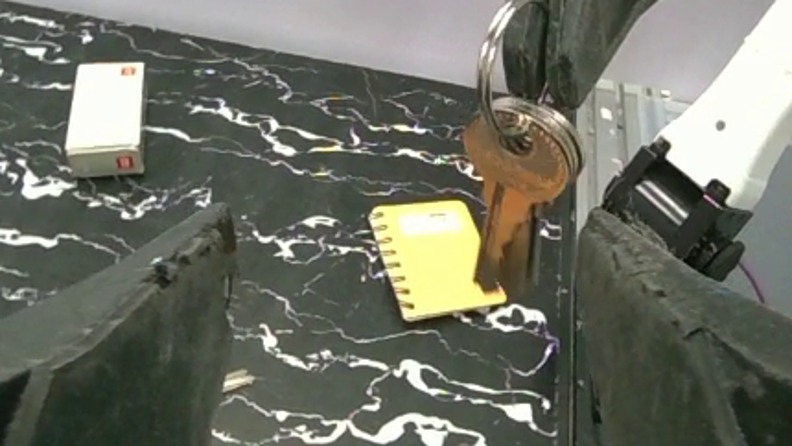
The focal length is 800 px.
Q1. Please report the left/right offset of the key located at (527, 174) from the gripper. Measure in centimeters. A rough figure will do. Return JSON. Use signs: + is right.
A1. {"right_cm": 2}

